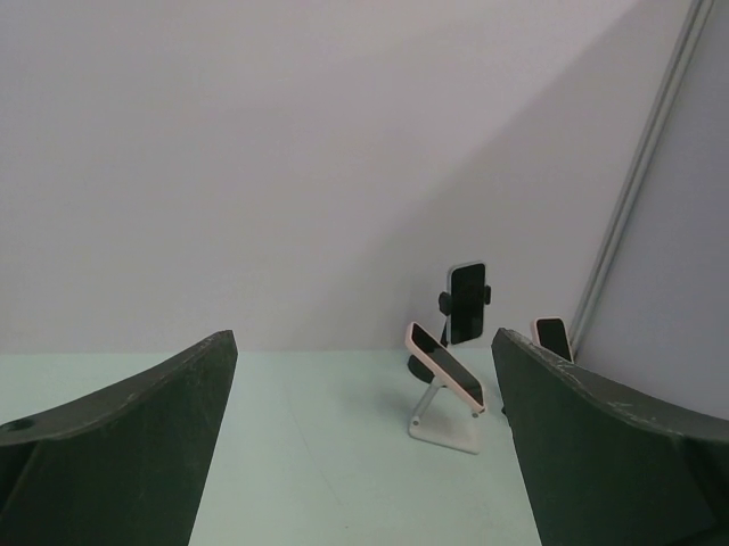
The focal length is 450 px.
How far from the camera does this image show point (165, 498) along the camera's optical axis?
0.319 ft

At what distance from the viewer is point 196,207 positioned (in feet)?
2.227

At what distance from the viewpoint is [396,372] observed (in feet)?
2.727

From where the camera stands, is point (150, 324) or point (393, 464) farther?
point (150, 324)

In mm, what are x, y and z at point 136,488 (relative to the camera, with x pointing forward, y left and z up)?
(85, 45, -41)

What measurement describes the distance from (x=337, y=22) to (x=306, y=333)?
1.703 feet

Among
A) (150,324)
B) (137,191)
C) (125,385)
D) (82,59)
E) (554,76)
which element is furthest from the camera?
(554,76)

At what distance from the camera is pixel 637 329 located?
0.958 metres

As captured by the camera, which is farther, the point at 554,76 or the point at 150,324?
the point at 554,76

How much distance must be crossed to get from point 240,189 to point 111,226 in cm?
19.5

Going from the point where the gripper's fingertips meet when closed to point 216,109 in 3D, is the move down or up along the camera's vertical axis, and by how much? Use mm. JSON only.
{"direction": "up", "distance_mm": 259}

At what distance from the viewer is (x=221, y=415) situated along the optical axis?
0.441 feet

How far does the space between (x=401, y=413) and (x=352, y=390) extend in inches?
3.62

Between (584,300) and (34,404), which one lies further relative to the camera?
(584,300)

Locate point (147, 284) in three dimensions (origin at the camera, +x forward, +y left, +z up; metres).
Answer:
(0.697, 0.348, -0.013)

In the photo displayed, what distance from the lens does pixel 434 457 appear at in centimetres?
63.1

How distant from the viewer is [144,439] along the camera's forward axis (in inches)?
3.48

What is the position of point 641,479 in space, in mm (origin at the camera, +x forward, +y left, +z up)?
(67, -42, -31)

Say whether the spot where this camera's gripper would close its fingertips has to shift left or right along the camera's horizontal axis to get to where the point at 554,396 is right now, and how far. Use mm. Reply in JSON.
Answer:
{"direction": "right", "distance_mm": 43}

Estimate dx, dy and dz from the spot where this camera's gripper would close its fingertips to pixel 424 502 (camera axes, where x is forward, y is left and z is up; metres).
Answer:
(0.403, -0.071, -0.264)

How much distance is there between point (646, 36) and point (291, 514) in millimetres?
1021

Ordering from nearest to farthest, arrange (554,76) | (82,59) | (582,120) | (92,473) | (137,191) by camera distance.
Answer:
(92,473) → (82,59) → (137,191) → (554,76) → (582,120)

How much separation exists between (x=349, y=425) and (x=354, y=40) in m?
0.580

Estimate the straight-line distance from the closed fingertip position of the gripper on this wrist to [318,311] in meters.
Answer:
0.679

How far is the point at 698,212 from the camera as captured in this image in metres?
0.857

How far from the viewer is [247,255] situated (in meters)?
0.736

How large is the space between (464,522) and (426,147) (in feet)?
1.890
